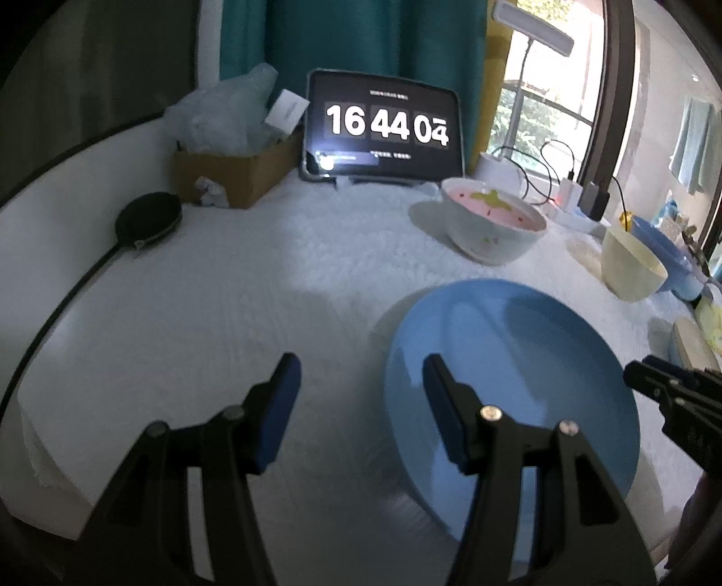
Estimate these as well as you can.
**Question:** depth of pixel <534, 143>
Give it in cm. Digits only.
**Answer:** 157.2

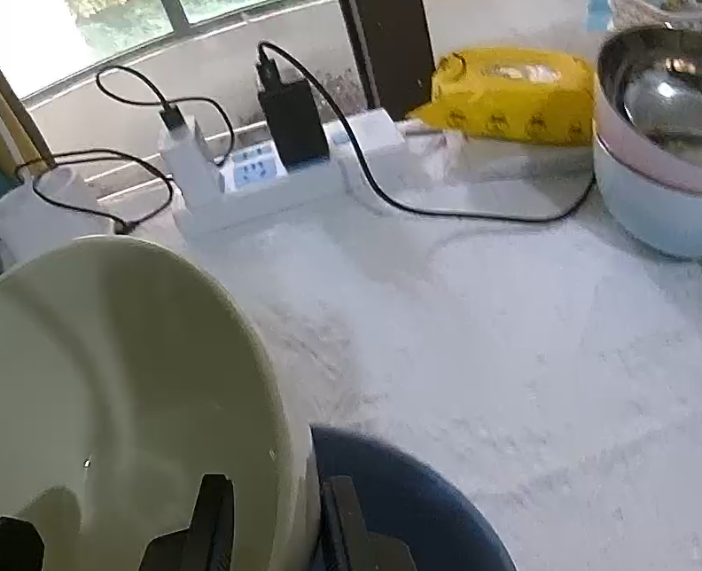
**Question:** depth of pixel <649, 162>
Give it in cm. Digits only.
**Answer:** 24.4

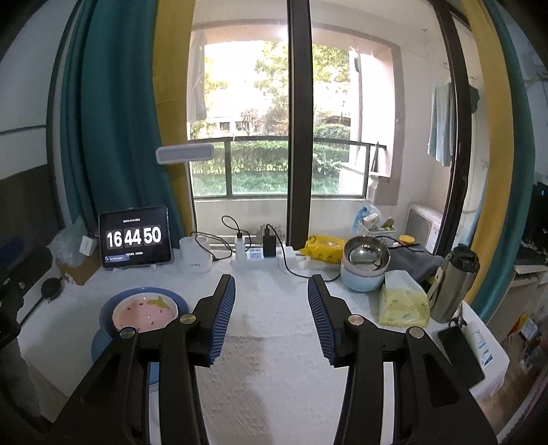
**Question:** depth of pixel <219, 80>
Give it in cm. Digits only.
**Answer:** 138.0

